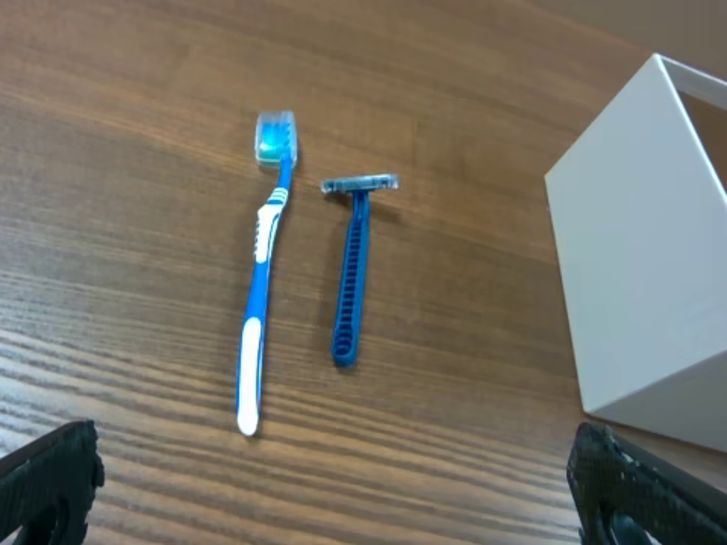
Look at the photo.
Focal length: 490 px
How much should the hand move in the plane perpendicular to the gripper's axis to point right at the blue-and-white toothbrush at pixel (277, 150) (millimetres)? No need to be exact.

left by 34 millimetres, up by 12 millimetres

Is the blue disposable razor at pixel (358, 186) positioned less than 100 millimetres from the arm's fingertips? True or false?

false

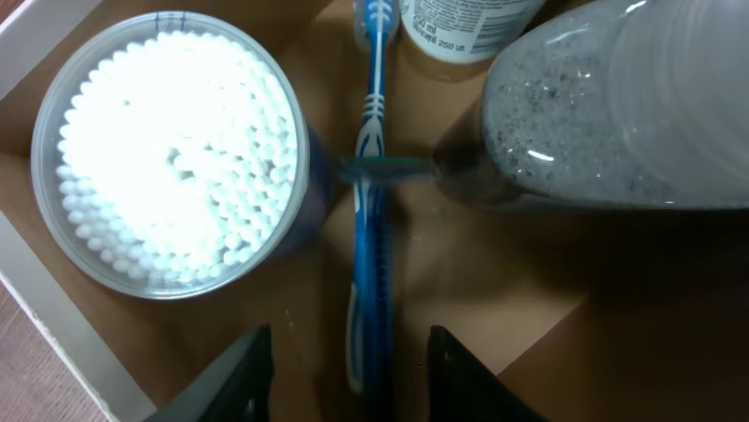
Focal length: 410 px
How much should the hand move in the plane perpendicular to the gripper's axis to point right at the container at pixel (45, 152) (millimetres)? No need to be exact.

left by 89 millimetres, up by 34 millimetres

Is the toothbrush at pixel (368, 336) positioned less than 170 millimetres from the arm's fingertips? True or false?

true

